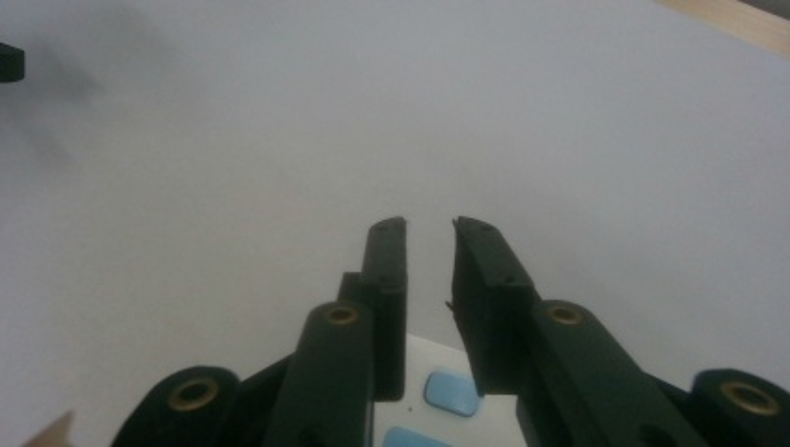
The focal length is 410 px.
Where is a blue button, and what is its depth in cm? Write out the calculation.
Location: (451, 392)
Edges: (426, 383), (477, 400)
Apparent size = sqrt((477 - 426)^2 + (400 - 383)^2) = 54 px
Real size: about 1.8 cm
Depth = focal length * real size / apparent size = 410 * 1.8 / 54 = 13.7 cm
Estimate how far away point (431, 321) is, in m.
0.18
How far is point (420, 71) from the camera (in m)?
0.27
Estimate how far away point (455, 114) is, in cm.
25.0
